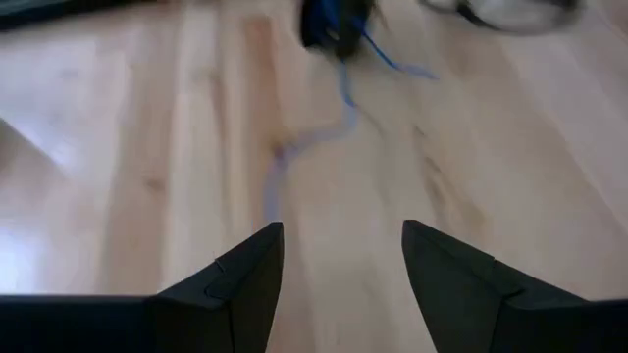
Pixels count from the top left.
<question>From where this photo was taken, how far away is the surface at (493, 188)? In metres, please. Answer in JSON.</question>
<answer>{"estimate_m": 0.191}</answer>
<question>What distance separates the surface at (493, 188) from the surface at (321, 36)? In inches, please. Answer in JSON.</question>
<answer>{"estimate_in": 6.6}</answer>
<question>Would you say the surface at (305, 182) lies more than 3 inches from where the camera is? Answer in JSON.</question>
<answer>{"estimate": true}</answer>
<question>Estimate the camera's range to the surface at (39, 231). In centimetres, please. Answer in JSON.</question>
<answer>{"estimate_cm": 21.5}</answer>
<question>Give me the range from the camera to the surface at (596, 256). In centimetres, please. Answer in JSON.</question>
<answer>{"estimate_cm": 16.7}</answer>
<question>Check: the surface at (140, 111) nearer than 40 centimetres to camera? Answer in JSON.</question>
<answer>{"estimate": true}</answer>
